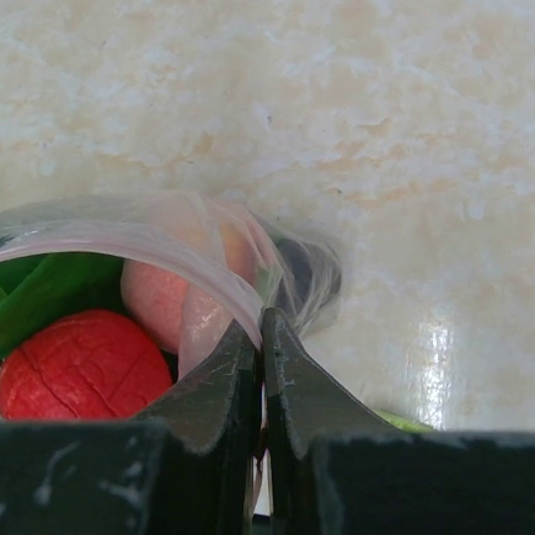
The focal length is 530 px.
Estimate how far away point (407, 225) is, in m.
0.411
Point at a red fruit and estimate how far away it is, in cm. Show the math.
Pixel: (85, 372)
Edges: (3, 364), (165, 364)
Size in the image = 165 - 3 = 162 px
True size ≈ 6.4 cm
Depth = focal length * true size / size in the image = 530 * 6.4 / 162 = 20.9 cm
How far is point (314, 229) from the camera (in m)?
0.417
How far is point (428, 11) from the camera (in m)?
0.436
